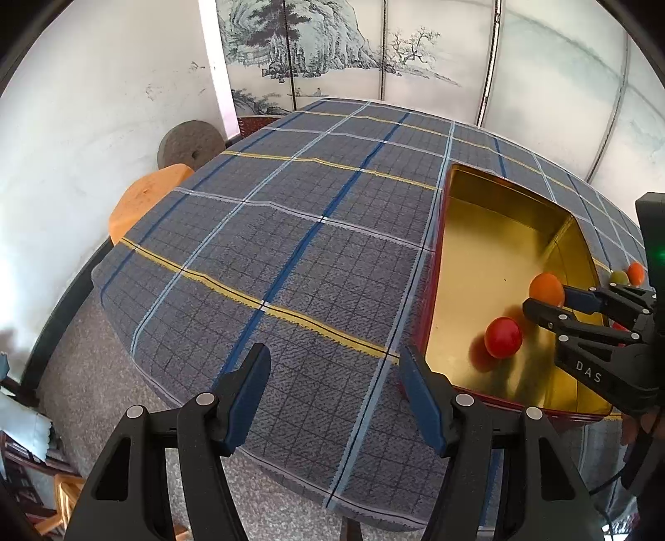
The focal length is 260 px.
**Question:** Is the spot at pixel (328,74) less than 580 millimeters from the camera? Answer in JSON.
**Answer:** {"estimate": false}

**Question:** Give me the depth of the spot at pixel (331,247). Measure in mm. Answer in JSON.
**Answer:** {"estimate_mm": 231}

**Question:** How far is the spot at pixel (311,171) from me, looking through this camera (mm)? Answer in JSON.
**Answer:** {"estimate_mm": 309}

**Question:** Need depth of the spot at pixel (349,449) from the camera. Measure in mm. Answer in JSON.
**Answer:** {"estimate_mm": 135}

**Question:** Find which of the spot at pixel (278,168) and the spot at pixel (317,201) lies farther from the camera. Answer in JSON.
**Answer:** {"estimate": "spot at pixel (278,168)"}

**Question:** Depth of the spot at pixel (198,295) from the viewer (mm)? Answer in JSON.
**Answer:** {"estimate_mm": 204}

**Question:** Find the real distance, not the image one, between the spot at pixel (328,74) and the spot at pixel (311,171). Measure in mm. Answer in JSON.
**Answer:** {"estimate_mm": 1068}

